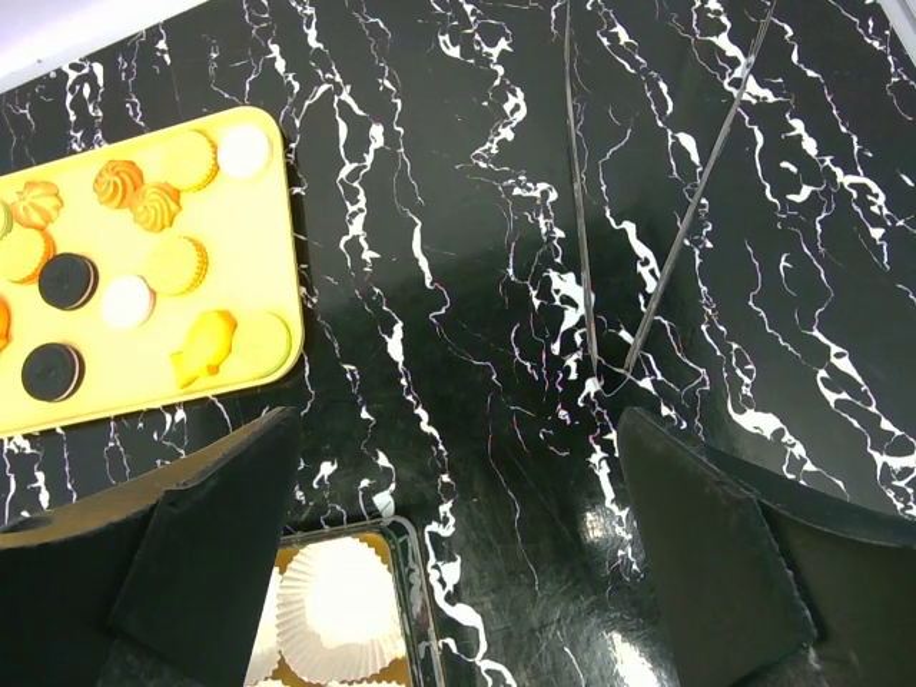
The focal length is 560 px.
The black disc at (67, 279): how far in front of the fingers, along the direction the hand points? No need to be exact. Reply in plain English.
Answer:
Moving straight along its axis, the tool tip reaches the level of the black disc at (67, 279) after 0.25 meters.
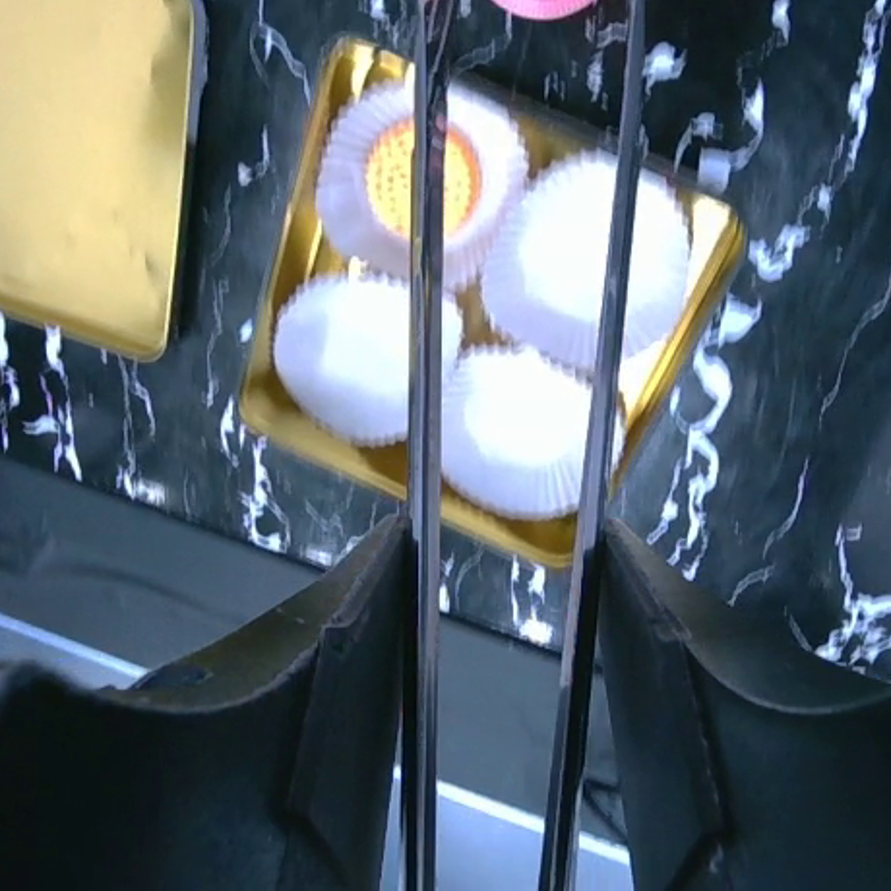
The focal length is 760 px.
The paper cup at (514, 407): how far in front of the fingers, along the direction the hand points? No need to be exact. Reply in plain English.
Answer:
Moving straight along its axis, the tool tip reaches the level of the paper cup at (514, 407) after 0.14 meters.
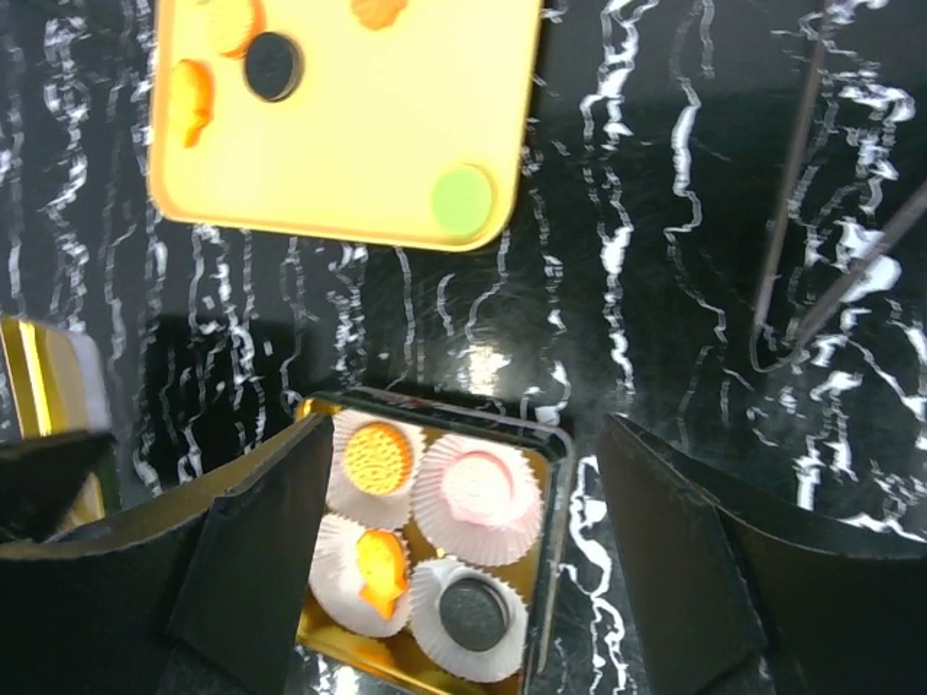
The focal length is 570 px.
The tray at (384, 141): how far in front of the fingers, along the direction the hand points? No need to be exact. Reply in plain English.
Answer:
Moving straight along its axis, the tool tip reaches the level of the tray at (384, 141) after 0.27 meters.
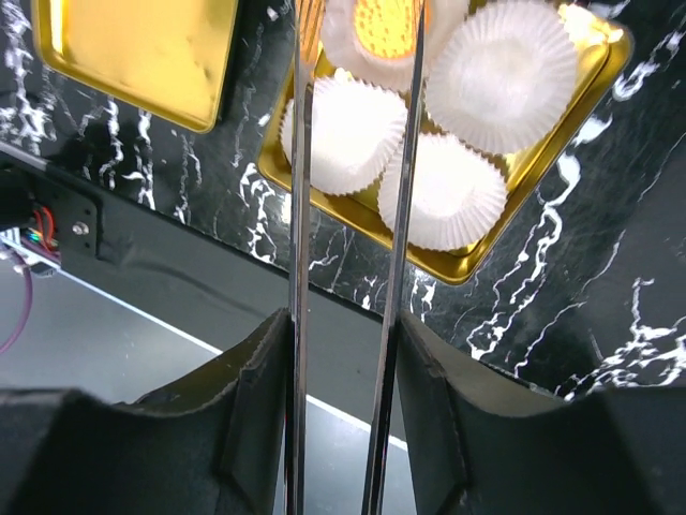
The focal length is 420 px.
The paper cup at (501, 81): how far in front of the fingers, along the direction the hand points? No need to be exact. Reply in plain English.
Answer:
Moving straight along its axis, the tool tip reaches the level of the paper cup at (501, 81) after 0.17 meters.
